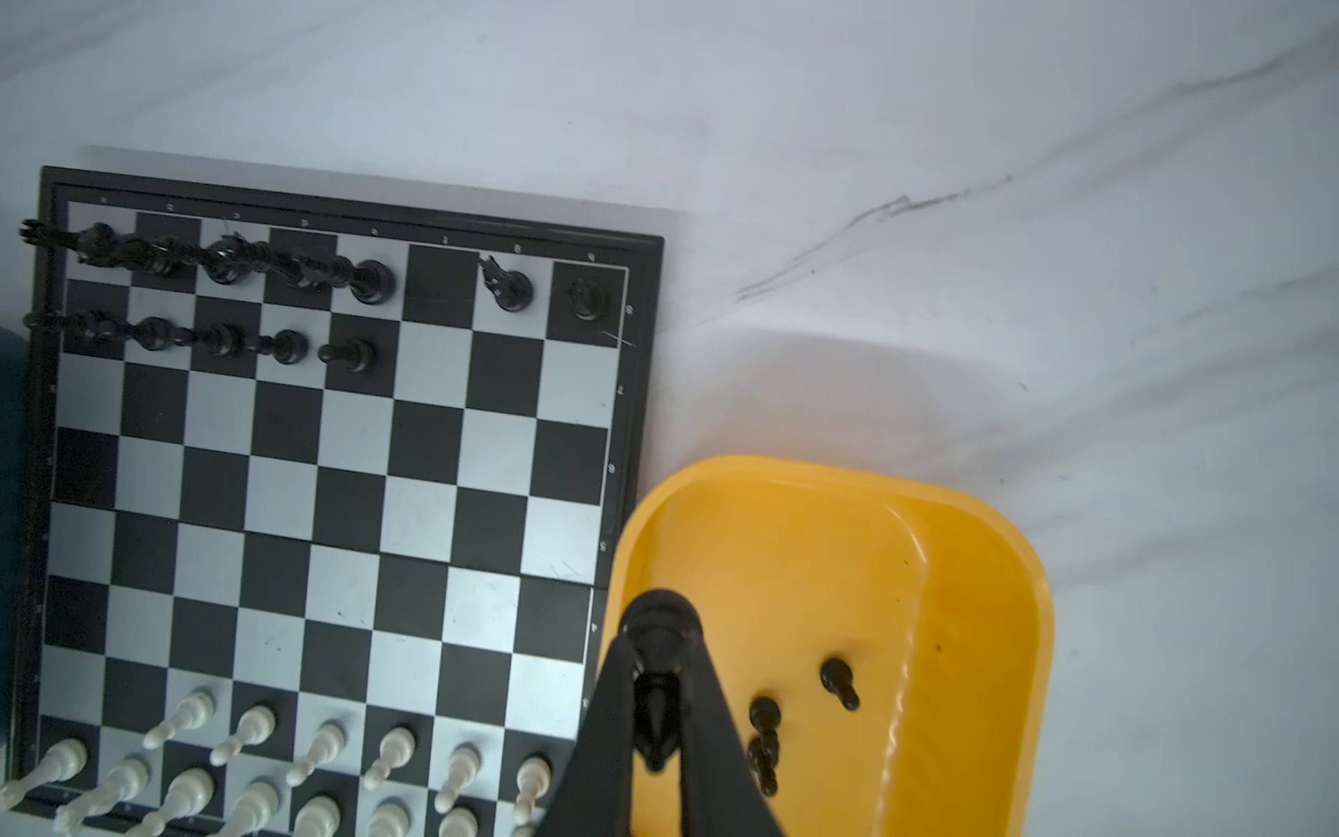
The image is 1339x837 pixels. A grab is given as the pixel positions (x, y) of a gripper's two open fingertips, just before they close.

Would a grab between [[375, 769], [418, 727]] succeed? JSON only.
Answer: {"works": true}

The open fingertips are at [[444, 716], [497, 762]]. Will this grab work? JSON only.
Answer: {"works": false, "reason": "misses"}

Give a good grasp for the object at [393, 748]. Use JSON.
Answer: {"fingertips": [[372, 726], [422, 775]]}

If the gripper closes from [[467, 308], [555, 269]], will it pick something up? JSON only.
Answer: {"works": true}

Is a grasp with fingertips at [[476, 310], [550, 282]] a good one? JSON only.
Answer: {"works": true}

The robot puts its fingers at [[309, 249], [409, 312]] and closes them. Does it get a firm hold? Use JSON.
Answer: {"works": true}

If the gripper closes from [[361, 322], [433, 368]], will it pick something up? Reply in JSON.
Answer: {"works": false, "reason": "misses"}

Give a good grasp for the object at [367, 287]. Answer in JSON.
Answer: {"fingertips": [[316, 250], [403, 308]]}

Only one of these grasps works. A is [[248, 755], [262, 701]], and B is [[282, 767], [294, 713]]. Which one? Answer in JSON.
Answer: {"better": "A", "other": "misses"}

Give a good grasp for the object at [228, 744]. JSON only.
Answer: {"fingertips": [[230, 772], [276, 683]]}

